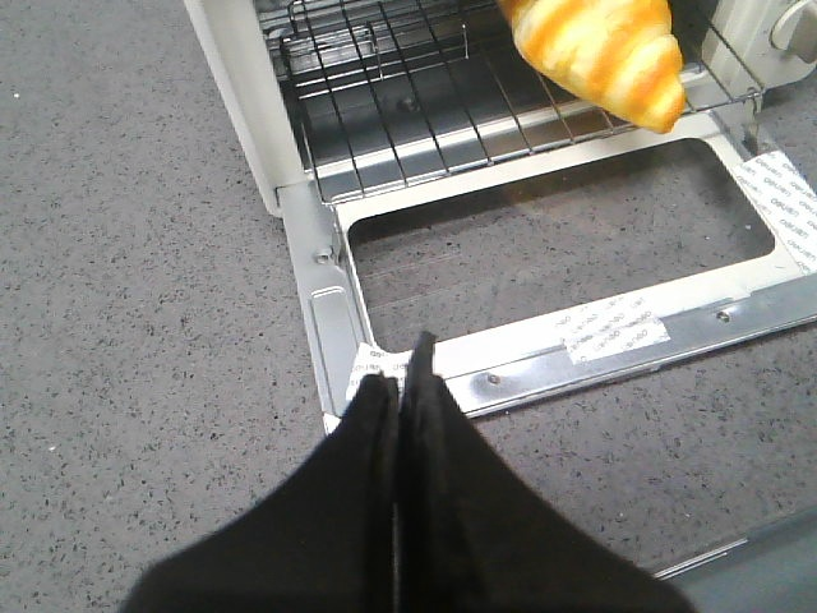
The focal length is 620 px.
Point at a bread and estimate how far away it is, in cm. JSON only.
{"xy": [600, 54], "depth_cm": 31.5}
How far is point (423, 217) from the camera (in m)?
0.401
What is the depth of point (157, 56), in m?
0.513
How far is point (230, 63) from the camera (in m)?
0.285
